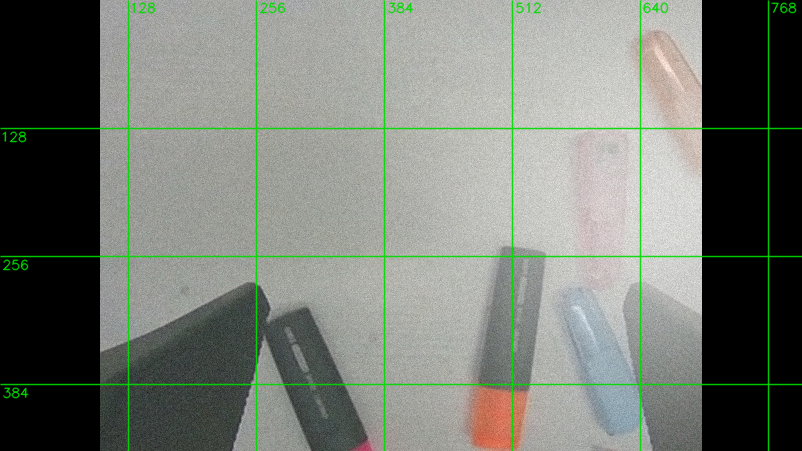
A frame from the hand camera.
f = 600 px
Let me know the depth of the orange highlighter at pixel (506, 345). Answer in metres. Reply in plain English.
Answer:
Looks like 0.300 m.
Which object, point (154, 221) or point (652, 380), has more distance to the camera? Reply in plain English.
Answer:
Point (154, 221) is deeper.
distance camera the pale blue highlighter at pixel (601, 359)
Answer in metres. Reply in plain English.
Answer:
Maybe 0.308 m.
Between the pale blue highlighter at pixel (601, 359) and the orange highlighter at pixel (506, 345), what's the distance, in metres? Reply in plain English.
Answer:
approx 0.054 m
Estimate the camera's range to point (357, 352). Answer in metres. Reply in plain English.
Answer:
Looks like 0.307 m.
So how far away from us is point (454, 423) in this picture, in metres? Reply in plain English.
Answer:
Looks like 0.314 m.
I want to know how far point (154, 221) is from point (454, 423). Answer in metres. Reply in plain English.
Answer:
Around 0.179 m.
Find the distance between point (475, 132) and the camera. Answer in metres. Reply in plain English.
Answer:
The camera is 0.307 m from point (475, 132).
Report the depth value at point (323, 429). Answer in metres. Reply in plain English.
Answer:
0.292 m or so.
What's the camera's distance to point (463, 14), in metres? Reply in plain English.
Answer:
That's 0.303 m.
